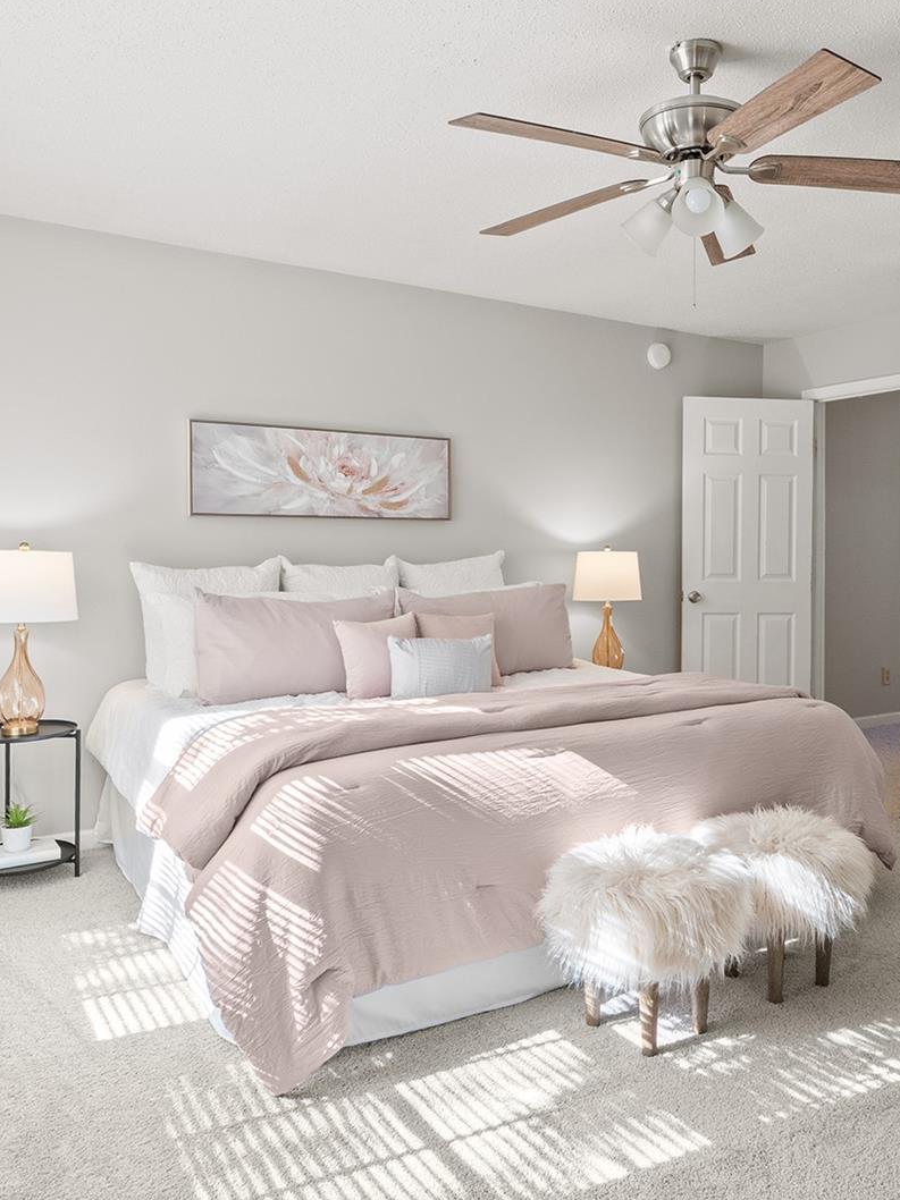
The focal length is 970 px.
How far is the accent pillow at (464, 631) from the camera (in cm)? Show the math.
Edge pixels: (415, 616), (502, 677)
True size ≈ 43.5 cm
Size in the image = √((502 - 415)² + (677 - 616)²) = 106 px
Depth = focal length × true size / size in the image = 970 × 43.5 / 106 = 398.1 cm
